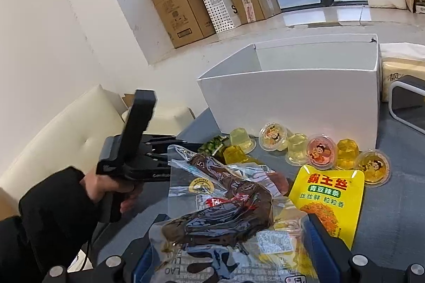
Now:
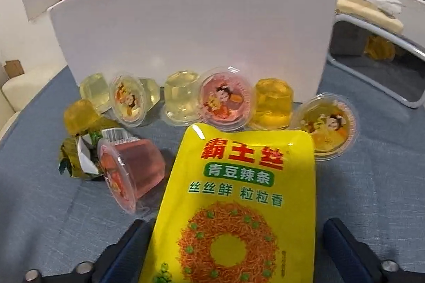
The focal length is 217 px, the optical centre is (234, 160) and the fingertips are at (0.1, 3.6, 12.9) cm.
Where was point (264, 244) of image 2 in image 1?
[331, 223]
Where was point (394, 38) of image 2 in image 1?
out of view
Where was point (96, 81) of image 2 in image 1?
[241, 134]
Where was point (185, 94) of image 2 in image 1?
[299, 148]
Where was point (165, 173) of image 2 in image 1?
[288, 189]
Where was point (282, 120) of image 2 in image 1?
[351, 163]
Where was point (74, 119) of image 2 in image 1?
[231, 157]
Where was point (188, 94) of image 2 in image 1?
[301, 148]
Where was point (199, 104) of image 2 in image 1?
[307, 154]
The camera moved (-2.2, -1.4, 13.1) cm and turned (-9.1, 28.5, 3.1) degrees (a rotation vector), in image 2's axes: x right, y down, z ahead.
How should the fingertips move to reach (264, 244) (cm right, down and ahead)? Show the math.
Same point in image 1: (331, 223)
Lens distortion: too large to triangulate
Depth by eye ≈ 9.5 cm
Right of the camera ≈ 1.4 cm
Down from the camera ≈ 3.9 cm
From the fingertips = (right, down, depth) - fingertips = (1.4, 3.9, 9.5) - (0.1, 3.6, 12.9) = (1.3, 0.3, -3.4) cm
Would the fingertips close on that exact spot? maybe
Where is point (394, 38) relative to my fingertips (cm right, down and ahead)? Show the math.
Same point in image 1: out of view, so can't triangulate
Depth by eye ≈ 14.9 cm
Right of the camera ≈ 16.3 cm
Down from the camera ≈ -12.5 cm
From the fingertips = (right, down, depth) - fingertips = (16.3, -12.5, 14.9) - (0.1, 3.6, 12.9) = (16.2, -16.1, 2.0) cm
Would the fingertips close on that exact spot? no
